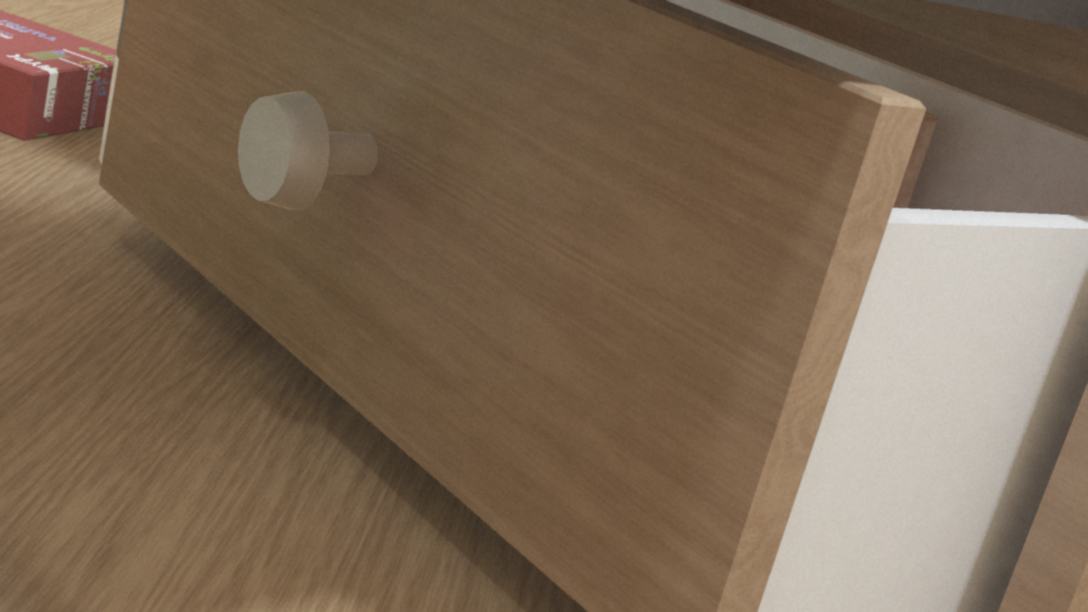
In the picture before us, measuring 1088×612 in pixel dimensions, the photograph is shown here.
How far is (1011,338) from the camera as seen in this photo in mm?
312

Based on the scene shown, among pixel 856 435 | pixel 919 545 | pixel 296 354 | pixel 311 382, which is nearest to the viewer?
pixel 856 435

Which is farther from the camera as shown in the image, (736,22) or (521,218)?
(736,22)

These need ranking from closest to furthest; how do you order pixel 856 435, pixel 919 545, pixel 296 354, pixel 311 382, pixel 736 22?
1. pixel 856 435
2. pixel 919 545
3. pixel 296 354
4. pixel 311 382
5. pixel 736 22

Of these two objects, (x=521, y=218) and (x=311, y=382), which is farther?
(x=311, y=382)

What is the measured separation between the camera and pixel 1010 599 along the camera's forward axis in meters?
0.33

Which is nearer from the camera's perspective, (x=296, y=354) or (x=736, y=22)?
(x=296, y=354)

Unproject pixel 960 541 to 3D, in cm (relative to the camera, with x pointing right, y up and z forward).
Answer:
(9.0, -5.1, 33.3)

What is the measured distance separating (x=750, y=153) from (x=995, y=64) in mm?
310

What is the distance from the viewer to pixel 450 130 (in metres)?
0.34

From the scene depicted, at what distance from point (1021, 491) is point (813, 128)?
0.394ft

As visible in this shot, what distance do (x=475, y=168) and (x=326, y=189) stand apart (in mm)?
61

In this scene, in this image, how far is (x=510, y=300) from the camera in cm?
32.9

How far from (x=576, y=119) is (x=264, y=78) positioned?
127 millimetres

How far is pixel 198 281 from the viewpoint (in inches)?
18.77

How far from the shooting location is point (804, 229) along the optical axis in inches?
10.49

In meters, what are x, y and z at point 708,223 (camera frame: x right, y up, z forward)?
(0.030, 0.015, 0.284)

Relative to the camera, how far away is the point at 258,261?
0.41m

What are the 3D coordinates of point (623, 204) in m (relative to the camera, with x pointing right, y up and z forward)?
(0.016, 0.020, 0.302)

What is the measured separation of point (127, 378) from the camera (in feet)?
1.31

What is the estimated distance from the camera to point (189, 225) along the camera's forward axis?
0.44 m

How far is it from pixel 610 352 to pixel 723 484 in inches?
1.51

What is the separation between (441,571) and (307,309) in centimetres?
8.4
